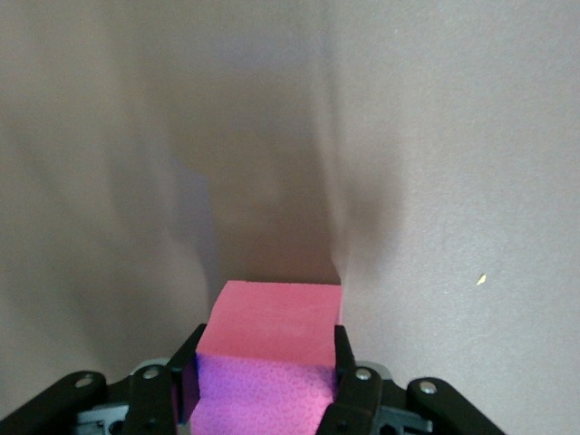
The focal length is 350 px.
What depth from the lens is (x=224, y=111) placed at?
164 mm

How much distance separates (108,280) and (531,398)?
0.769ft

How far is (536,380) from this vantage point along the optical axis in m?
0.17

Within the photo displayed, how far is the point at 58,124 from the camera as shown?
18.4 cm

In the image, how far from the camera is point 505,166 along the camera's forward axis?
5.74 inches

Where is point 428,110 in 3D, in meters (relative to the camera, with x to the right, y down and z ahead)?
(0.056, -0.046, 0.146)

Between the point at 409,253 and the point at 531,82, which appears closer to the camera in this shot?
the point at 531,82

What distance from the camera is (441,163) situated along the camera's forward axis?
151 millimetres

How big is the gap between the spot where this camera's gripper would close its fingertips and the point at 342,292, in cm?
4.4

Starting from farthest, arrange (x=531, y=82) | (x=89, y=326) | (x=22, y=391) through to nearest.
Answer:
(x=22, y=391) > (x=89, y=326) > (x=531, y=82)

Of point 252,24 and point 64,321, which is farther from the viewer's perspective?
point 64,321

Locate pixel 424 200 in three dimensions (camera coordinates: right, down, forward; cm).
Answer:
(5.9, -0.9, 15.6)

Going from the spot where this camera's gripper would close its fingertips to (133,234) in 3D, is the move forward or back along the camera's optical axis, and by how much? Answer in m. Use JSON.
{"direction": "forward", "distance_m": 0.028}

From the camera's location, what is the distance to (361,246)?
0.17 m

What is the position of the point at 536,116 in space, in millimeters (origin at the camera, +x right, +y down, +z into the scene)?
(97, -42, 138)

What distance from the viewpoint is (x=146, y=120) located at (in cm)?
17.3

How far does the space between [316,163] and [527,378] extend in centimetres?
14.6

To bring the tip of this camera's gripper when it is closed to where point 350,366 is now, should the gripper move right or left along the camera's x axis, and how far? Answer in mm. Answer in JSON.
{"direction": "right", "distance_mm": 30}

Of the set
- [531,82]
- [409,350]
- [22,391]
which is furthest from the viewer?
[22,391]

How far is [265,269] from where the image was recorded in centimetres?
18.2

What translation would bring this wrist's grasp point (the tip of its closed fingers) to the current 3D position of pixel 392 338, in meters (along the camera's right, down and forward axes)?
(0.061, -0.003, 0.014)

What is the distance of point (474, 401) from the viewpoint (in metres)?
0.18

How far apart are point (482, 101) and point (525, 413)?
154 mm

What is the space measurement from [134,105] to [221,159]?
0.168ft

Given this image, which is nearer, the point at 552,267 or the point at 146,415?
the point at 146,415

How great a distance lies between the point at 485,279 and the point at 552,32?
10.2 cm

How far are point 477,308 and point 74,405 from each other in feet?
0.53
